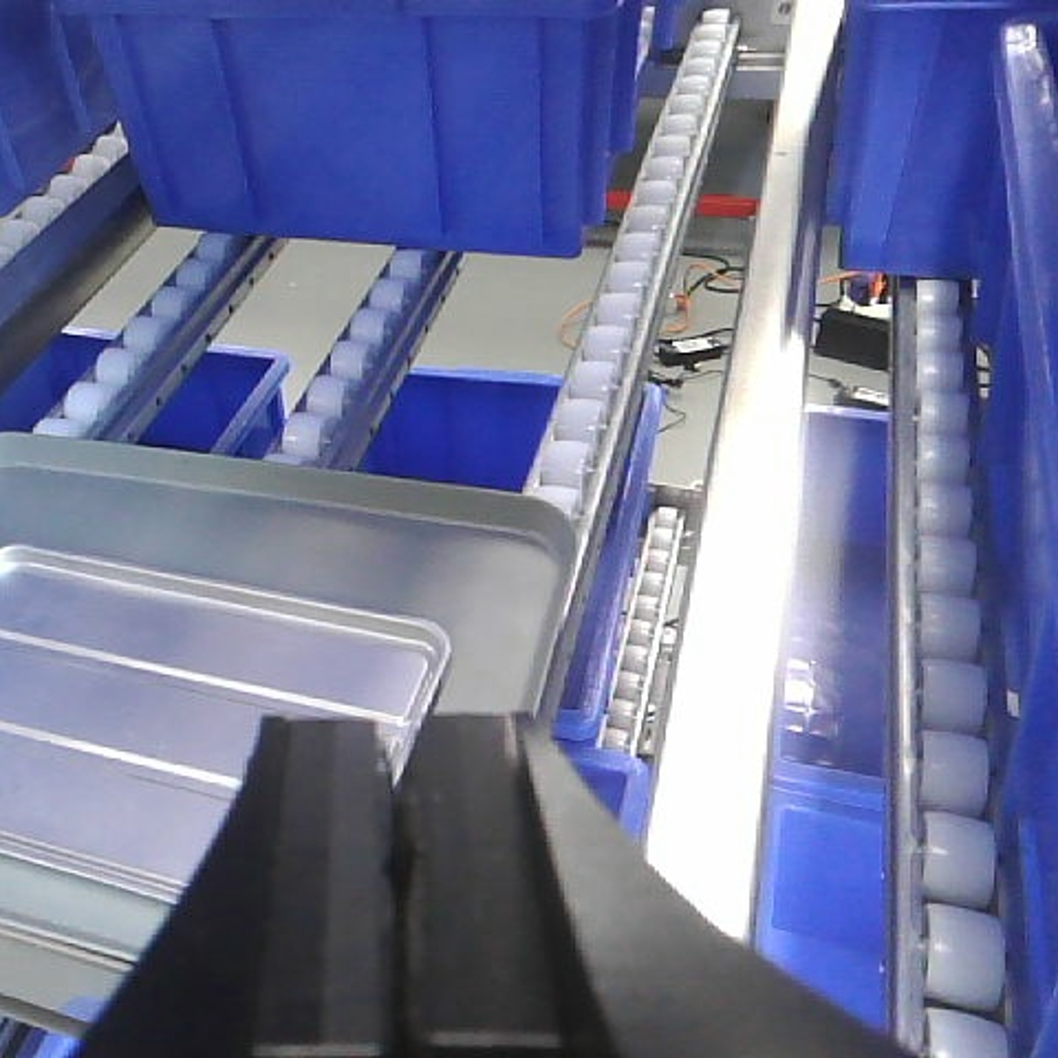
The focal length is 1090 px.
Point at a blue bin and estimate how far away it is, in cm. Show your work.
Position in the image: (413, 122)
Edges: (126, 127), (616, 127)
Size in the image = 616 - 126 = 490 px
Actual size ≈ 32.0 cm
Distance = focal length * actual size / size in the image = 1090 * 32.0 / 490 = 71.2 cm
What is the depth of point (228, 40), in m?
0.663
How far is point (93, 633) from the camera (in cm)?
48.3
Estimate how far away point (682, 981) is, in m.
0.071
